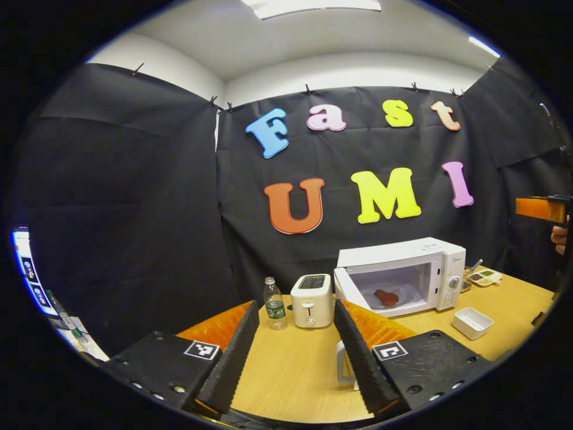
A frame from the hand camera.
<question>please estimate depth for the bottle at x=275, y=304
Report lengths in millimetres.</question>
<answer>That's 509 millimetres.</answer>
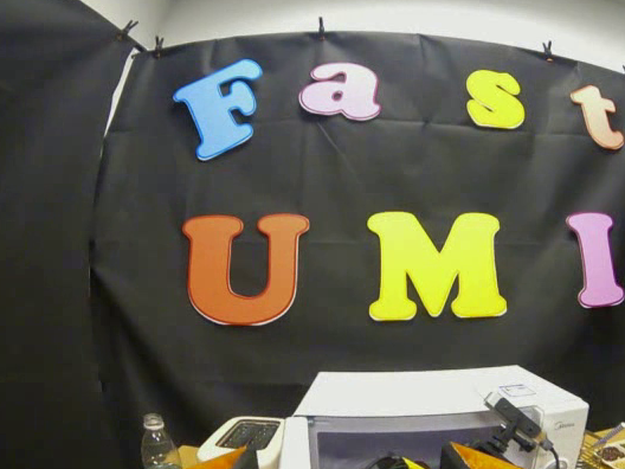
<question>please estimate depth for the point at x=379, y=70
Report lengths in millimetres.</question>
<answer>That's 1050 millimetres.</answer>
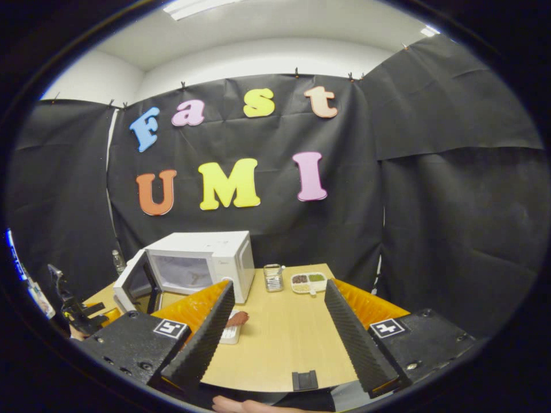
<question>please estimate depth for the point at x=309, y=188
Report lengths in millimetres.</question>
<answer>That's 1059 millimetres.</answer>
